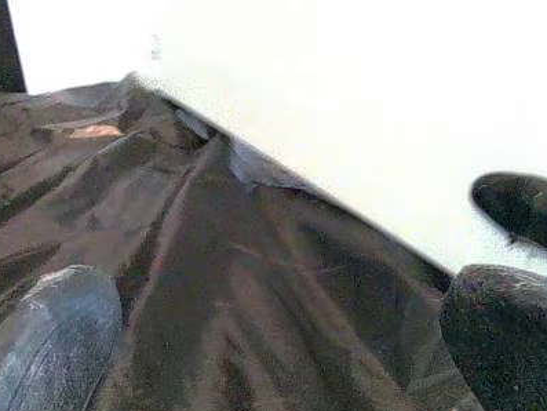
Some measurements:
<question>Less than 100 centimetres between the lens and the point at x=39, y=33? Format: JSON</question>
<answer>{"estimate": true}</answer>
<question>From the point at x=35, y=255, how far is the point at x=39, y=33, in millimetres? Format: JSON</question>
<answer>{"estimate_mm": 380}</answer>
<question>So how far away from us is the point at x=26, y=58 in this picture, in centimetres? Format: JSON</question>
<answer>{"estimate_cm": 61.5}</answer>
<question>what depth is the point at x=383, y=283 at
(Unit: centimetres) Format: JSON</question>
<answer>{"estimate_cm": 35.0}</answer>
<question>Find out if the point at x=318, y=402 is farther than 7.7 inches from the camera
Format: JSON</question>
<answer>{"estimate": true}</answer>
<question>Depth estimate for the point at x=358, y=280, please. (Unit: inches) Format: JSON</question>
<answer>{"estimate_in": 13.8}</answer>
